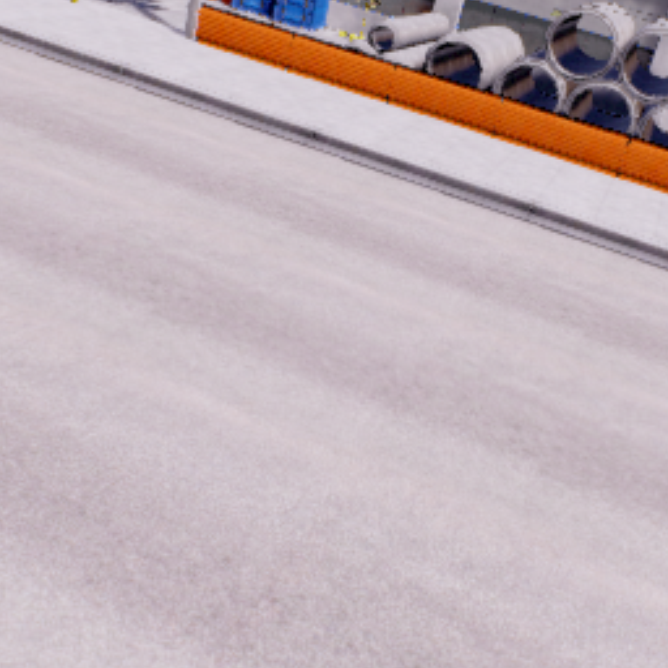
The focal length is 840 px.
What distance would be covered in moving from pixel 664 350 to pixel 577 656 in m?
6.48

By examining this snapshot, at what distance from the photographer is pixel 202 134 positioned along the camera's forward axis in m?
17.0

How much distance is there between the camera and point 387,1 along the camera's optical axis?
29.6 metres

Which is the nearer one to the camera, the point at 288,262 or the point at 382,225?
the point at 288,262

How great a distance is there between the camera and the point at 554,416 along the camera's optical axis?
34.0ft

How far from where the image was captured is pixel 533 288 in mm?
13579

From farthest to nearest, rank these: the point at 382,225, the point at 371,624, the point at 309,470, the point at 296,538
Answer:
the point at 382,225
the point at 309,470
the point at 296,538
the point at 371,624

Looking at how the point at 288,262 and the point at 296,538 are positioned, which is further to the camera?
the point at 288,262

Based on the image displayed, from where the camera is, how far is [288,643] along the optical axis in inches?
272

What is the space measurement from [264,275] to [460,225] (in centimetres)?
486

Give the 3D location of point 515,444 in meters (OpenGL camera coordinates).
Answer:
(2.09, -1.20, -9.67)

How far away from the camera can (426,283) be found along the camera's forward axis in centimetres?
1293

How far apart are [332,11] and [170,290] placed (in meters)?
22.7

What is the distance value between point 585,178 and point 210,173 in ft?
30.1

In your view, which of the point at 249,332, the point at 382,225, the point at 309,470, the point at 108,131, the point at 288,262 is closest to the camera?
the point at 309,470

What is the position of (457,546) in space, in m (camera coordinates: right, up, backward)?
(1.19, -1.91, -8.12)

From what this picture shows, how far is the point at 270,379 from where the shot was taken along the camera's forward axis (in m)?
9.88

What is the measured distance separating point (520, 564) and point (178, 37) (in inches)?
762

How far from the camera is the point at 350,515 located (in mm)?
8225

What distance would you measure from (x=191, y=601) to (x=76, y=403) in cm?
270

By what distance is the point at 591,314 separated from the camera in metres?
13.1

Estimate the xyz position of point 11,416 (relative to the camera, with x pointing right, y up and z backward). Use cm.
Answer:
(-300, -69, -856)

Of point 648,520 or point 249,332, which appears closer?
point 648,520
